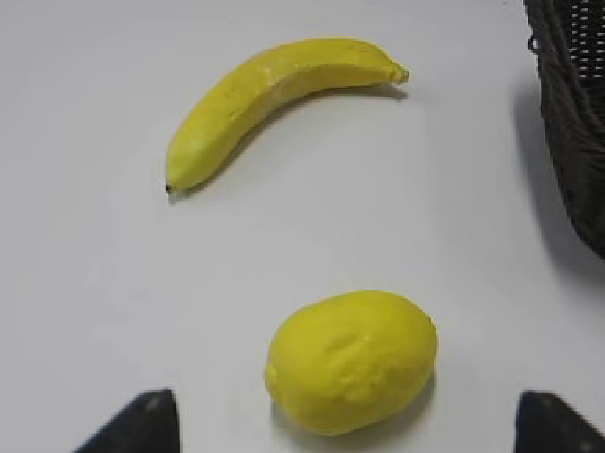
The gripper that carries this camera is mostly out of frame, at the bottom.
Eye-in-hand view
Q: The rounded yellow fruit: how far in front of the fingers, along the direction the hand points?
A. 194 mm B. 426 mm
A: A. 194 mm
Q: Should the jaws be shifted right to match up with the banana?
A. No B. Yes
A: A. No
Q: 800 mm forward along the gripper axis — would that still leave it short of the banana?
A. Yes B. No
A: B. No
